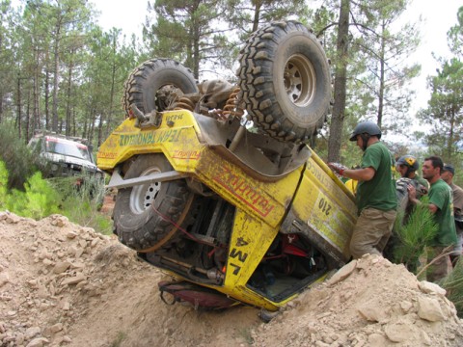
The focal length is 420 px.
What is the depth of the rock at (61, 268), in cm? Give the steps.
Edge pixels: (52, 269), (70, 264)
Physical size: about 20.6 cm
Size in the image = sqrt((70 - 52)^2 + (269 - 264)^2) = 19 px
Distance = focal length * physical size / size in the image = 420 * 20.6 / 19 = 455.4 cm
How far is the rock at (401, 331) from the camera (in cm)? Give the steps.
Edge pixels: (384, 332), (414, 332)
Physical size: about 18.7 cm
Size in the image = 414 - 384 = 30 px
Distance = focal length * physical size / size in the image = 420 * 18.7 / 30 = 261.8 cm
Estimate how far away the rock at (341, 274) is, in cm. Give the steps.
Edge pixels: (327, 284), (357, 260)
Physical size: about 31.7 cm
Size in the image = sqrt((357 - 327)^2 + (284 - 260)^2) = 38 px
Distance = focal length * physical size / size in the image = 420 * 31.7 / 38 = 350.4 cm
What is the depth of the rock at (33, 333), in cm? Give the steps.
Edge pixels: (24, 337), (40, 328)
Physical size: about 16.7 cm
Size in the image = sqrt((40 - 24)^2 + (337 - 328)^2) = 18 px
Distance = focal length * physical size / size in the image = 420 * 16.7 / 18 = 389.7 cm
